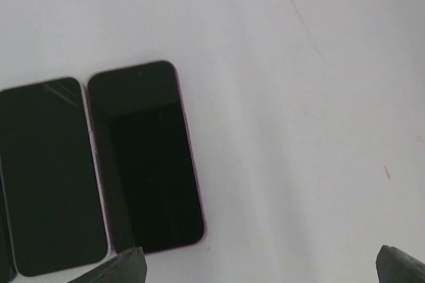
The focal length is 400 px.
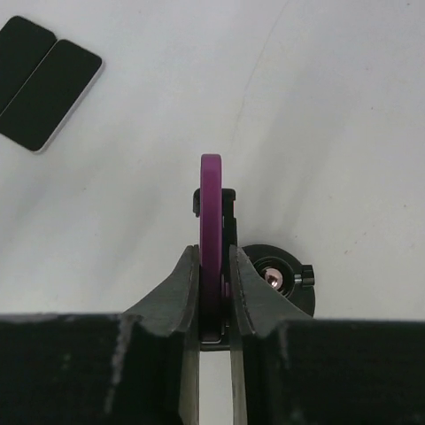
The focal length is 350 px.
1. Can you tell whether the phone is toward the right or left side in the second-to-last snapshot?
Left.
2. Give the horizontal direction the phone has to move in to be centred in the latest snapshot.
Right.
